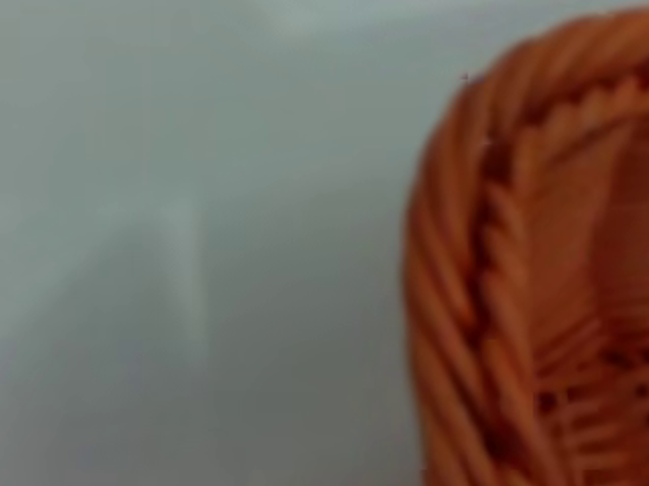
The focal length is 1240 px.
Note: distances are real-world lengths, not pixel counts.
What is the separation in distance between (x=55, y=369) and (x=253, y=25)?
0.085 m

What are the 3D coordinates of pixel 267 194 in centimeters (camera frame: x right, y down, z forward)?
(-1.2, -1.0, 26.0)

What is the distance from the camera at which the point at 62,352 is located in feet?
0.824

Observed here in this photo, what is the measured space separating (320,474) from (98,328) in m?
0.053

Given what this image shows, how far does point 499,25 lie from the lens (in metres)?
0.269

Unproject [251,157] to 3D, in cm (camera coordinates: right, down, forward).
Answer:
(-1.5, -1.8, 26.1)

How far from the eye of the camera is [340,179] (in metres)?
0.261

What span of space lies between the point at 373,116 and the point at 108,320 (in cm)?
7.0

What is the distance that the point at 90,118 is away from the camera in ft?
0.856

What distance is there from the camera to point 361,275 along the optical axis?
0.846ft

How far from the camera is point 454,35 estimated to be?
0.268 meters

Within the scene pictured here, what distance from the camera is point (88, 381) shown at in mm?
250

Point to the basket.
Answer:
[633,360]

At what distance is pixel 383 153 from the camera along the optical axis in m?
0.263

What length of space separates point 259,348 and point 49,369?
0.141 feet
